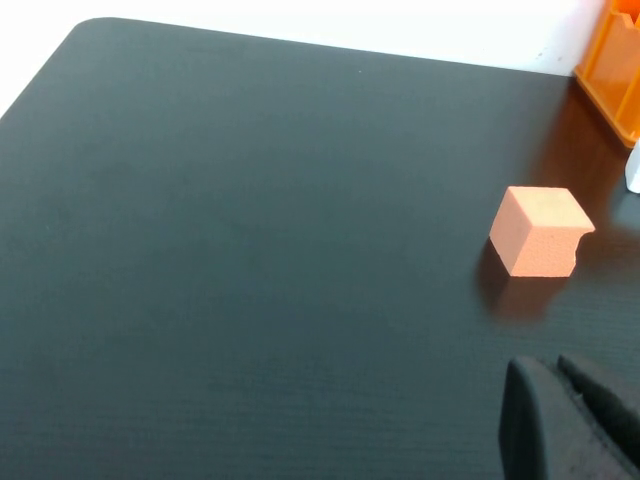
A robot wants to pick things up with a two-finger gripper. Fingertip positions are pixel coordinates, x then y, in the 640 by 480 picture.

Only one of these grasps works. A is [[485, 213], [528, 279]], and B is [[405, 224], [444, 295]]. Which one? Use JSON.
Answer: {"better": "A", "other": "misses"}

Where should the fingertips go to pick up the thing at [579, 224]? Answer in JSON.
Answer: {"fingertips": [[462, 238], [602, 253]]}

